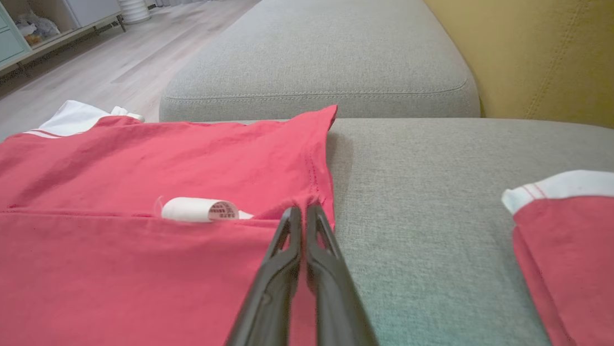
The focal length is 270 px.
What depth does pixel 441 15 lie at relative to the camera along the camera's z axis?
703 millimetres

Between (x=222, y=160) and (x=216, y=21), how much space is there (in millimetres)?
2587

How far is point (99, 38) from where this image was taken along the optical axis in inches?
96.79

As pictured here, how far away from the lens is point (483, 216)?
6.60 inches

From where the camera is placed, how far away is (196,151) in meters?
0.242

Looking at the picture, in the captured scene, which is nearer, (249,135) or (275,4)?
(249,135)

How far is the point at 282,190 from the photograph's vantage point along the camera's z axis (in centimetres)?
18.2

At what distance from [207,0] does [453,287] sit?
3.883 m

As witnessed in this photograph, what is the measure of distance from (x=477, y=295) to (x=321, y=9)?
2.248 feet

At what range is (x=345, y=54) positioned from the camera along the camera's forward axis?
45.7cm

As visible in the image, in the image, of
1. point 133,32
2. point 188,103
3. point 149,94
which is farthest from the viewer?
point 133,32

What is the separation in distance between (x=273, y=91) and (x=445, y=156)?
0.291m

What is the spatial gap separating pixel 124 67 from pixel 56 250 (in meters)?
1.991

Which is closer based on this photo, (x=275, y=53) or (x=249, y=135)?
(x=249, y=135)

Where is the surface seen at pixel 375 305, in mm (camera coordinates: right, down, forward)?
(34, 65, 129)

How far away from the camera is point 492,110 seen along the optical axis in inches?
16.76

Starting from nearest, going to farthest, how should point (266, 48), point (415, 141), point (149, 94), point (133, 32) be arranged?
point (415, 141), point (266, 48), point (149, 94), point (133, 32)

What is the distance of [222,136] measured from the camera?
0.849 feet

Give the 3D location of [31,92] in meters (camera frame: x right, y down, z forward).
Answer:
(-1.680, -0.497, 1.605)

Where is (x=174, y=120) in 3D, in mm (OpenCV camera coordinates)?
(-227, -89, 471)

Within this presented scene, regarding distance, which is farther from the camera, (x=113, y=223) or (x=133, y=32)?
(x=133, y=32)

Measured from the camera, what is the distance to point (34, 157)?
0.793ft

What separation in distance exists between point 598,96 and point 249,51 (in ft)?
1.641
